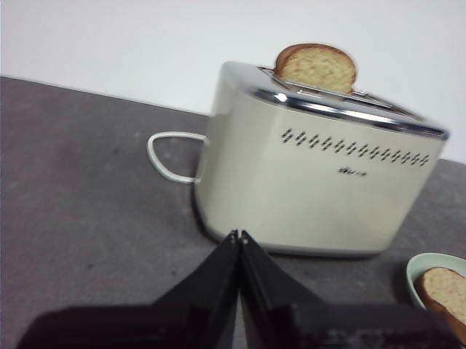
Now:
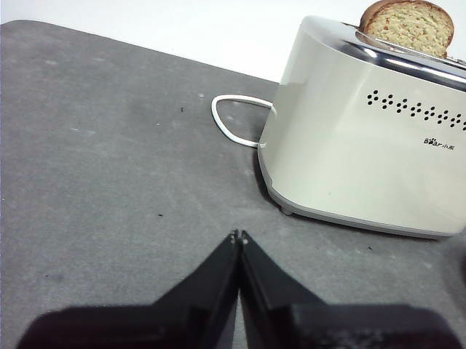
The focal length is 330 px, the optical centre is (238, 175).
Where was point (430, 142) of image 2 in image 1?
[345, 171]
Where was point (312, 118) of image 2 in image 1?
[237, 156]
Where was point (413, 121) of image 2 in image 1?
[326, 154]
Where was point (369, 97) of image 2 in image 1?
[284, 135]
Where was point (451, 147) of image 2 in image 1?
[364, 174]
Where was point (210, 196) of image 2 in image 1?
[145, 240]
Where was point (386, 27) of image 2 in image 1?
[296, 70]
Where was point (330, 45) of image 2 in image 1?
[244, 92]
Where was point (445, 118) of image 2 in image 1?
[354, 149]
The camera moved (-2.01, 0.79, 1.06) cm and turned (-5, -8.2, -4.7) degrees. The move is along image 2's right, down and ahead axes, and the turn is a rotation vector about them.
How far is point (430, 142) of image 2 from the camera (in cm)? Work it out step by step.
In image 1: (345, 171)
Lens distortion: small
With the camera's turn undone = (345, 171) rotated by (5, 8.2, 4.7) degrees = (402, 152)
Parallax in x = 402 - 430 = -28 px
Pixels from centre = 402 - 238 = 164 px
Depth = (focal length * move right - pixels from centre * move ahead) / parallax = (330 * (-2.01) - 164 * 1.06) / (-28) = (-663.3 - 173.84) / (-28) = -837.14 / (-28) = 29.9 cm
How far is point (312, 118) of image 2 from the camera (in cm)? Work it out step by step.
In image 1: (237, 156)
Lens distortion: small
With the camera's turn undone = (237, 156) rotated by (5, 8.2, 4.7) degrees = (288, 128)
Parallax in x = 288 - 312 = -24 px
Pixels from centre = 288 - 238 = 50 px
Depth = (focal length * move right - pixels from centre * move ahead) / parallax = (330 * (-2.01) - 50 * 1.06) / (-24) = (-663.3 - 53) / (-24) = -716.3 / (-24) = 29.8 cm
